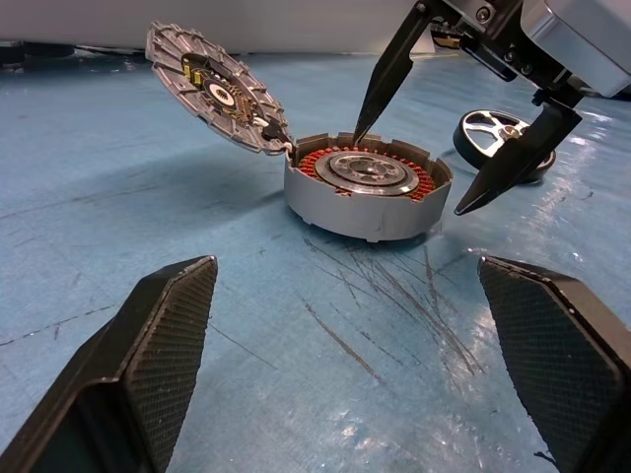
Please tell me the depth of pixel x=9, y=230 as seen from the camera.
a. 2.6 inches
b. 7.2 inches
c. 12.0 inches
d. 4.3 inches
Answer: b
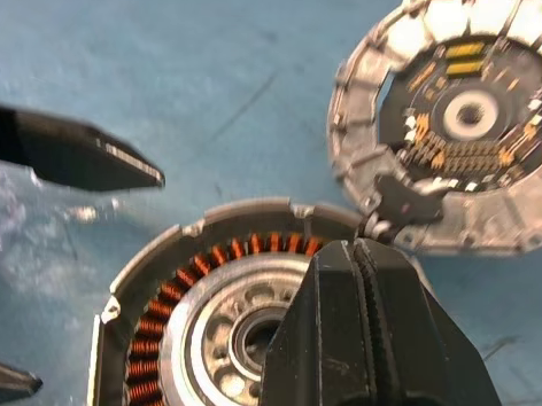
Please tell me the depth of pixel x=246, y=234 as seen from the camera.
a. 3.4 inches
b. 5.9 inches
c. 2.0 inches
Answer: b
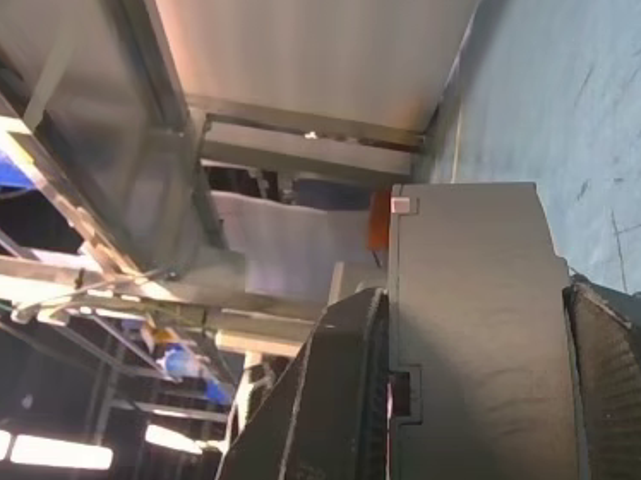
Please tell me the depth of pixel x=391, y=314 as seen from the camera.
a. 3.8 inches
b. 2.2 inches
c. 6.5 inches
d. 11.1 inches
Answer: a
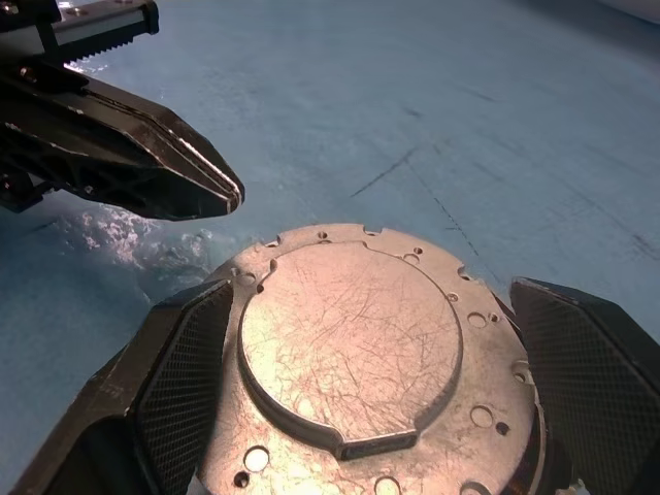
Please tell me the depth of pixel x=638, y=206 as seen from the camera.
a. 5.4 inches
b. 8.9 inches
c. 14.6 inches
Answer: b
